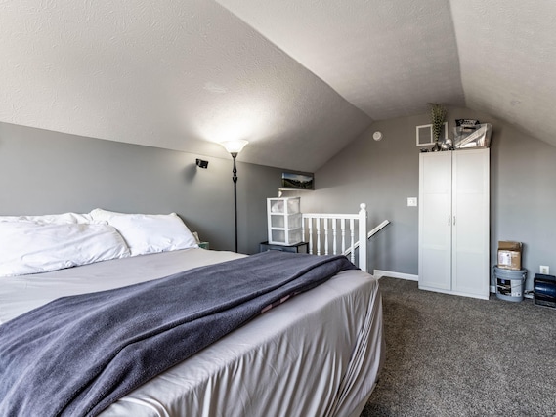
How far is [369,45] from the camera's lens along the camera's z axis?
225 cm

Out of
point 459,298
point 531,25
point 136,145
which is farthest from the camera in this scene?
point 459,298

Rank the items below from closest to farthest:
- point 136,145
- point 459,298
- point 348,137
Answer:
point 136,145 → point 459,298 → point 348,137

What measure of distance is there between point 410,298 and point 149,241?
2.81 metres

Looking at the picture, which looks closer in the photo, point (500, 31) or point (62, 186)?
point (500, 31)

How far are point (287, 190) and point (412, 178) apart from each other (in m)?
1.78

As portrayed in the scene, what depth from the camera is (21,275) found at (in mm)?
1602

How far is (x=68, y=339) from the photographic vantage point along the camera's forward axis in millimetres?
776

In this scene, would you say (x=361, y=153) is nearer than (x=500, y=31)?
No

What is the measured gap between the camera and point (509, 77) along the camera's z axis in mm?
2149

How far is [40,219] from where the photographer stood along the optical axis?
201 cm

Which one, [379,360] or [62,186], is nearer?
[379,360]

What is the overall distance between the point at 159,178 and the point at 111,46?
1263 mm

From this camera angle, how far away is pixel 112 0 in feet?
5.16

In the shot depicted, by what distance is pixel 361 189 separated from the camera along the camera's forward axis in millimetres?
4517

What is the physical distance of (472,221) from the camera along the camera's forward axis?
334 cm

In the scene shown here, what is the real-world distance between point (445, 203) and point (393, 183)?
89 cm

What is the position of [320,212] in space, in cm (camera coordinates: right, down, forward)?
(69, 7, 488)

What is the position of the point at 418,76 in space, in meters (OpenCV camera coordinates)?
(1.35, -1.26, 2.83)

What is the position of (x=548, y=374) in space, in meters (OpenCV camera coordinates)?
(1.73, 1.06, 1.89)

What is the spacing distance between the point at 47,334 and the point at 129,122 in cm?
198

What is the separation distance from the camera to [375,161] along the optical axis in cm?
438

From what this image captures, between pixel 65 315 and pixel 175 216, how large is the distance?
181cm
